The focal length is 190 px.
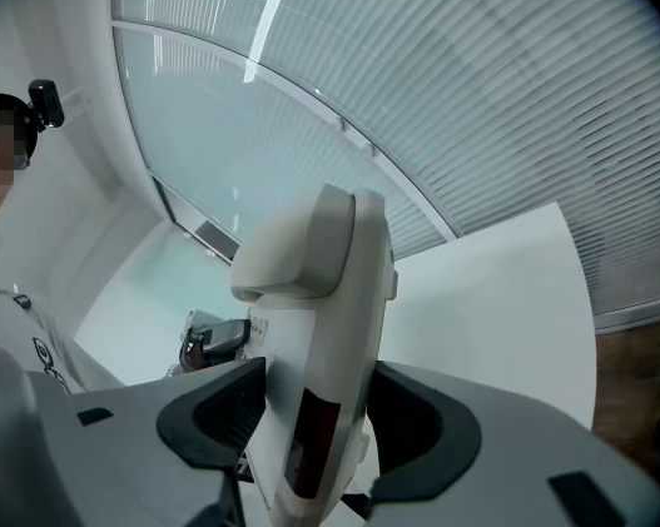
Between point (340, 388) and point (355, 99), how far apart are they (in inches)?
19.64

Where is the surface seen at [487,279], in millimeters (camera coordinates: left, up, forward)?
(-299, -30, 305)

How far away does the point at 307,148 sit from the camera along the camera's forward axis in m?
0.47

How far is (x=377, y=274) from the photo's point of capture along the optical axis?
0.08 m

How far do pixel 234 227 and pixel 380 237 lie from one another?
113.2 centimetres

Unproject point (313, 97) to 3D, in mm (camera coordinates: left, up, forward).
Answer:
(30, 378, 346)

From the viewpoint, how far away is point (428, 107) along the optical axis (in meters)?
0.30

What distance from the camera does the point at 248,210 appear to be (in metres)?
0.84

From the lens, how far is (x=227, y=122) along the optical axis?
47.6 cm

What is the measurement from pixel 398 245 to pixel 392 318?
0.856 ft

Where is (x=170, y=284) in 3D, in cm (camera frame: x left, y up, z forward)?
(161.1, -21.9, 154.5)

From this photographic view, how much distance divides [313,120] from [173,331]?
210.0 cm

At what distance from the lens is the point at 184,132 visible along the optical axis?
0.56 meters

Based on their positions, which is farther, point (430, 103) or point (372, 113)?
point (372, 113)

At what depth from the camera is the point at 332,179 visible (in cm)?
52.9

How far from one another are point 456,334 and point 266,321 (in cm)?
34.0

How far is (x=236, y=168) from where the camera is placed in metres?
0.64

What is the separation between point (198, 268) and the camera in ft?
5.64

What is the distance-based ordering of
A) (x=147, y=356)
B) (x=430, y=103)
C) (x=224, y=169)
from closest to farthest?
(x=430, y=103)
(x=224, y=169)
(x=147, y=356)

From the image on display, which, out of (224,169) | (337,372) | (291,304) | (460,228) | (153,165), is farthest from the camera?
(153,165)

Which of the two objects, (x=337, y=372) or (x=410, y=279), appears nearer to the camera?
(x=337, y=372)

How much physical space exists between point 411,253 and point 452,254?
19.8 centimetres

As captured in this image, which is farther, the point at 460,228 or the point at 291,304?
the point at 460,228
